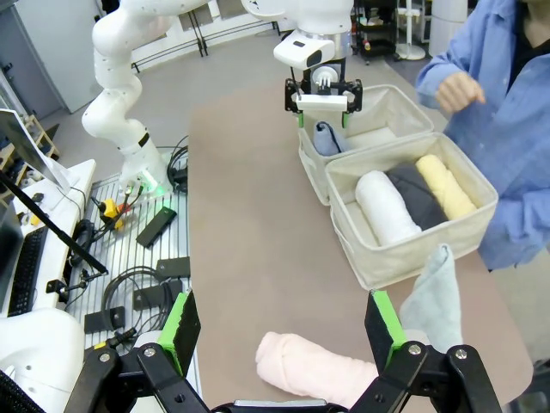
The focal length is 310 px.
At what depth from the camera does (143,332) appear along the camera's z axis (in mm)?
733

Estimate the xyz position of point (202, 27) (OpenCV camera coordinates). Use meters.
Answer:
(-1.006, -2.526, 3.644)

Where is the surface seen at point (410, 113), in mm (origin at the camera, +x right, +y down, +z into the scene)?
(330, -249, 696)

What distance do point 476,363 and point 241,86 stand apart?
10.298ft

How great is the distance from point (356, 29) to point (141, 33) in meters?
2.793

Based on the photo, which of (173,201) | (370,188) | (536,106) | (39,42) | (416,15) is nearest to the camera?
(536,106)

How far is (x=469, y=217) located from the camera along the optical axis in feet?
1.481

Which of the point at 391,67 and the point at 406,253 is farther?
the point at 391,67

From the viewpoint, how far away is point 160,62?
12.690 ft

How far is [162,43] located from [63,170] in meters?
3.370

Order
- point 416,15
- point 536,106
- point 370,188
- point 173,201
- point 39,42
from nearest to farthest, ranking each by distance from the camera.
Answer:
point 536,106 → point 370,188 → point 173,201 → point 416,15 → point 39,42

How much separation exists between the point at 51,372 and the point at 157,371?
41.1cm

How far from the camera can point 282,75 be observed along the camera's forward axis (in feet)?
9.555

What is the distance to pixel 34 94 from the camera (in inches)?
130.54

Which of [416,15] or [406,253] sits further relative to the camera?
[416,15]

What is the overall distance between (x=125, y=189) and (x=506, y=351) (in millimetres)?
1168

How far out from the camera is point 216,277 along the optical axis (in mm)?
643

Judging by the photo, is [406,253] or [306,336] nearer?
[406,253]

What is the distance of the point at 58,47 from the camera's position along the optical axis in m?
2.973

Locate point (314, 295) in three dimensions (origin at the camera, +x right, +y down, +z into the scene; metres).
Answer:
(0.072, 0.155, 0.580)

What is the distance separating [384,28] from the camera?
257.7 centimetres

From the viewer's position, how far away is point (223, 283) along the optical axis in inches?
24.85

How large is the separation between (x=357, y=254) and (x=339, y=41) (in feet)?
1.152
